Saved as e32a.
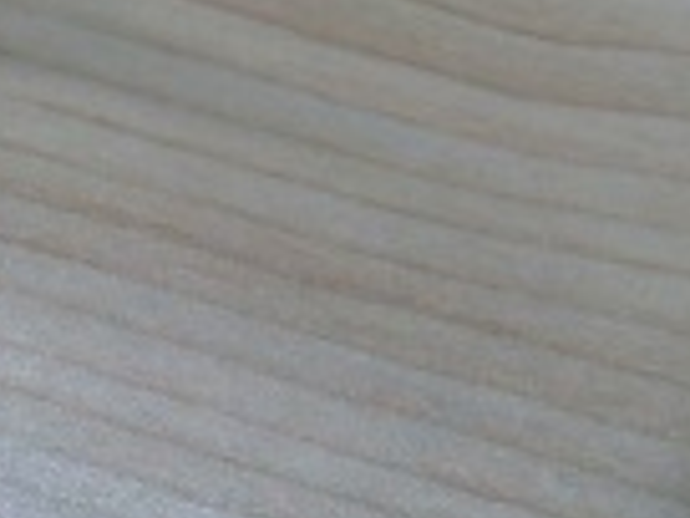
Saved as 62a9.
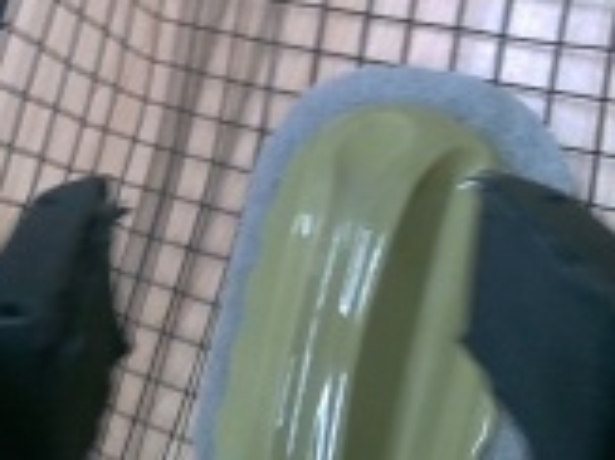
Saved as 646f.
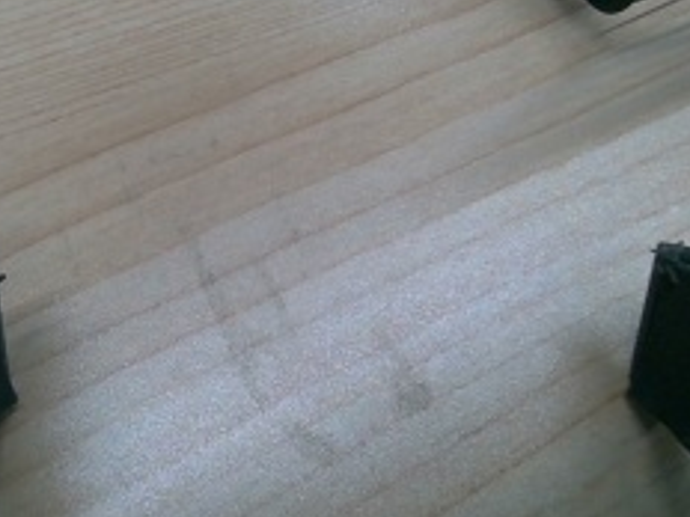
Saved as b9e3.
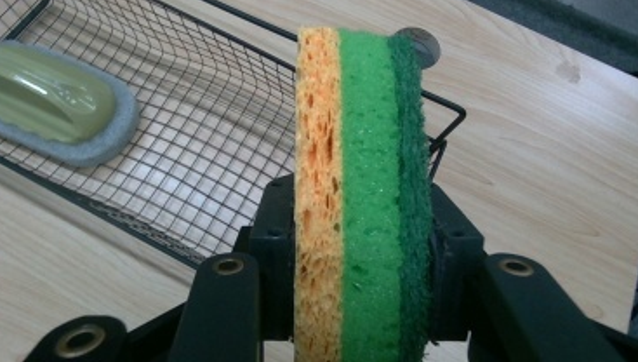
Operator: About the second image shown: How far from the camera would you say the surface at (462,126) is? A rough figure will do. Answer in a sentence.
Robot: The range from the camera to the surface at (462,126) is 192 mm.
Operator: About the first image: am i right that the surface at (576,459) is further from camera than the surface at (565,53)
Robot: no
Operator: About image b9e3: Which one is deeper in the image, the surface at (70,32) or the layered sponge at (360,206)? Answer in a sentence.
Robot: Between the layered sponge at (360,206) and the surface at (70,32), the object deeper in the scene is the surface at (70,32).
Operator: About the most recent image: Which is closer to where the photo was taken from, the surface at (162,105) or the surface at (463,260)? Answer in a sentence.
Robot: The surface at (162,105) and the surface at (463,260) differ in depth, and the closer of them is the surface at (463,260).
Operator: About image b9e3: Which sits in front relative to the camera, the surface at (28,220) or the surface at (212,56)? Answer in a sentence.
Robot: Looking at the surface at (28,220) and the surface at (212,56), the camera sits closer to the surface at (28,220).
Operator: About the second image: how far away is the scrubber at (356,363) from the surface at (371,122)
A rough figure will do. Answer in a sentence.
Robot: The actual distance between the surface at (371,122) and the scrubber at (356,363) is close to 56 mm.
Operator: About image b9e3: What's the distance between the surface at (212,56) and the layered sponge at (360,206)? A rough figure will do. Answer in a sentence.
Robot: Measured point to point, the surface at (212,56) and the layered sponge at (360,206) are 316 mm apart.
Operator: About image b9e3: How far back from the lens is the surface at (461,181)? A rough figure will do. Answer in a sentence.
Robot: The estimated depth of the surface at (461,181) from the camera is 325 mm.
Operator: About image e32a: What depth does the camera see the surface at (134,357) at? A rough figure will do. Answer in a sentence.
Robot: By my estimate, the surface at (134,357) is 104 mm from the camera.
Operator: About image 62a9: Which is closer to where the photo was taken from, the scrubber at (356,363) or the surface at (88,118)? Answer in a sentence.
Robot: The nearer to the camera, of the scrubber at (356,363) and the surface at (88,118), is the scrubber at (356,363).
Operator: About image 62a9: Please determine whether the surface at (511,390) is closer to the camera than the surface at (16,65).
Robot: yes
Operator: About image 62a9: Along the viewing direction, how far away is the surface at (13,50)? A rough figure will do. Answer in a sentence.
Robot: The surface at (13,50) lies at roughly 274 mm from the camera.
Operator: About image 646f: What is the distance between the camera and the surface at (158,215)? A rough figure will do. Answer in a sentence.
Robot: In camera coordinates, the surface at (158,215) has a depth of 107 mm.
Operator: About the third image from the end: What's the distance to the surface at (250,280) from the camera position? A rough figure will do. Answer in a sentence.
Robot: Along the camera's viewing axis, the surface at (250,280) is 187 mm out.
